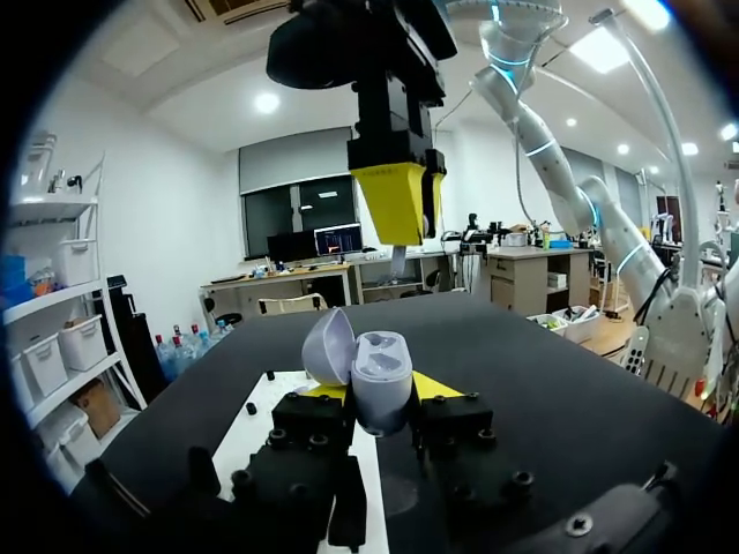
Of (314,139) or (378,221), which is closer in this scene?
(378,221)

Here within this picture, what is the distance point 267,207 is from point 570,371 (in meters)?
3.317

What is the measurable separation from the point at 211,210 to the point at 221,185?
17.59 inches

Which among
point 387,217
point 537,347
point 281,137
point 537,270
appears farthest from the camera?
point 281,137

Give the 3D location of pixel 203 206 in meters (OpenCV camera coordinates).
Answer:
(-2.119, -0.909, 2.244)

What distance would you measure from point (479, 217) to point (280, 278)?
7.546ft

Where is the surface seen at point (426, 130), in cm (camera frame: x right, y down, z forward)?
(2.5, -8.3, 11.4)

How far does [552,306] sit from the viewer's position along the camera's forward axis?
181.7cm

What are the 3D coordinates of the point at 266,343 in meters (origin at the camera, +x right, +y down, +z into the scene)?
(-0.238, 0.128, 0.455)

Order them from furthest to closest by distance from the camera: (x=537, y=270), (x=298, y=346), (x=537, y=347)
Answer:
(x=537, y=270) > (x=298, y=346) > (x=537, y=347)

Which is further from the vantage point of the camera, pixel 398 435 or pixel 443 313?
pixel 443 313

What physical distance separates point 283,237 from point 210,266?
3.262 ft

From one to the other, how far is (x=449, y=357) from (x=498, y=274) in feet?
5.731

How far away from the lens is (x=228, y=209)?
2.669m

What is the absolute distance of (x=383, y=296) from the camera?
257.0cm

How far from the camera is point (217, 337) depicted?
4.745 ft

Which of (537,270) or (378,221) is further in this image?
(537,270)

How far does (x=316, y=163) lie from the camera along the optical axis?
106.53 inches

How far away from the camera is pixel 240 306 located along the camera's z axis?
99.77 inches

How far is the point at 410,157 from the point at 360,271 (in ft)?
8.358

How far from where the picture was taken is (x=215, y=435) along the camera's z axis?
0.179m

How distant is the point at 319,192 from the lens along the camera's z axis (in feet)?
9.348

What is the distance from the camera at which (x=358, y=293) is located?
2.511 metres
